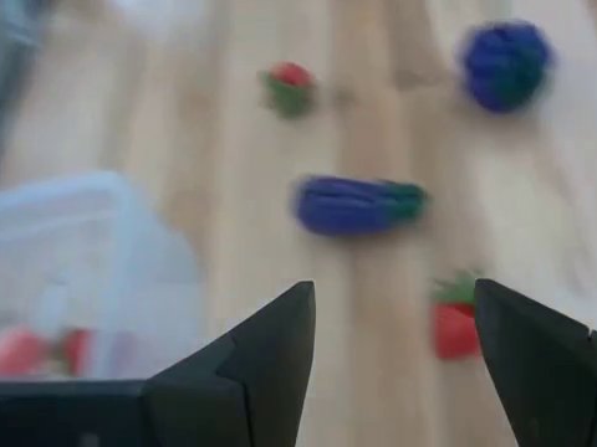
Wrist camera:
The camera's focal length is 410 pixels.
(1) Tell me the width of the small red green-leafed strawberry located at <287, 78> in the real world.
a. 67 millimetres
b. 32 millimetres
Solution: b
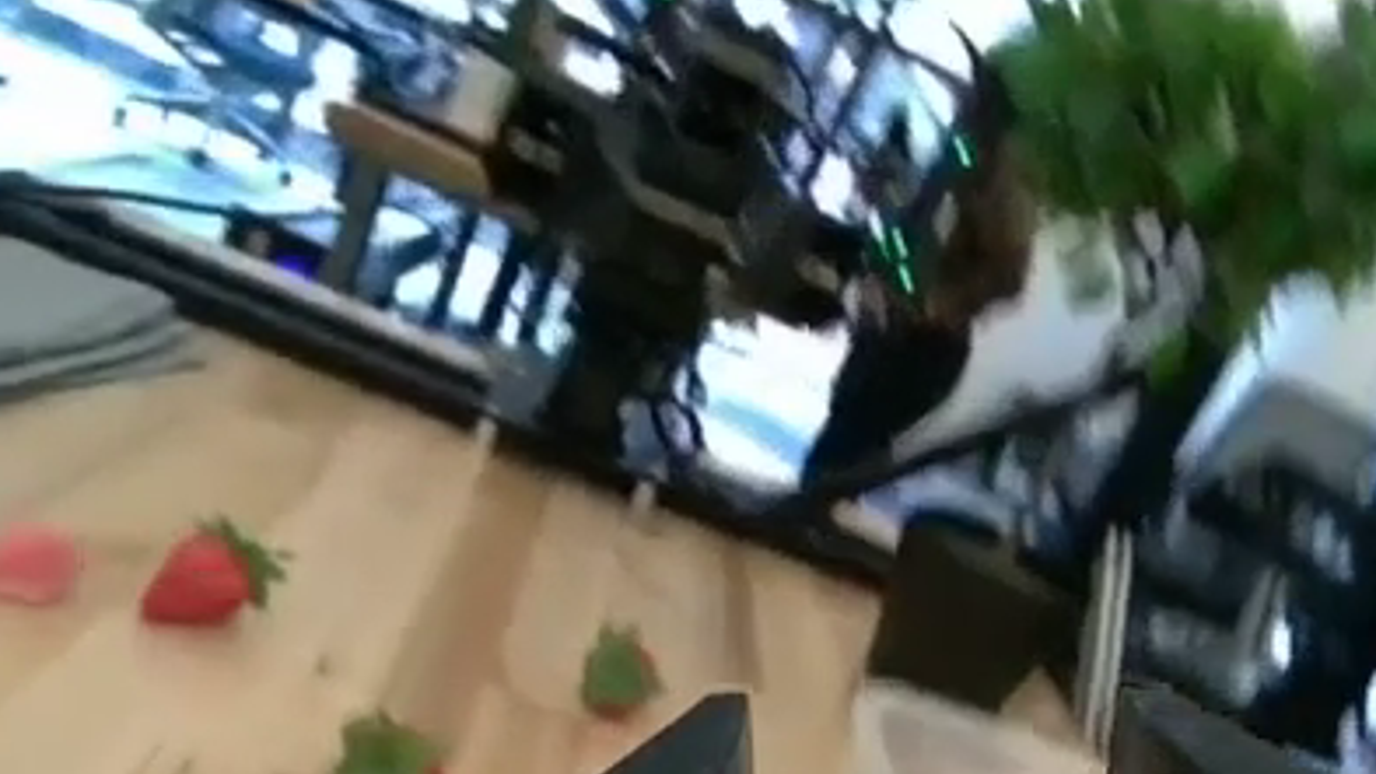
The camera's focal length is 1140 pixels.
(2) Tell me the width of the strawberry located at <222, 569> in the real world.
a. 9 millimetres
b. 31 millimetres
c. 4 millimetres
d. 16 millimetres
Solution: b
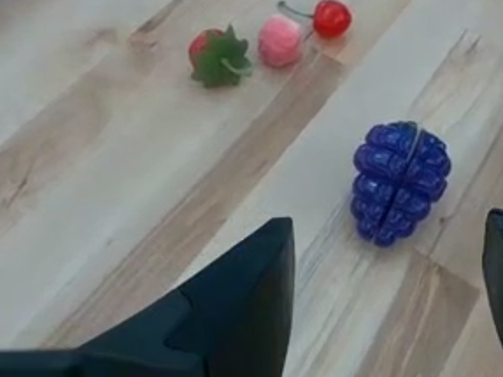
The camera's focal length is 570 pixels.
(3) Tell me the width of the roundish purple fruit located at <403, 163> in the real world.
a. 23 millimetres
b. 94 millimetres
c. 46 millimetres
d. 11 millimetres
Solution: c
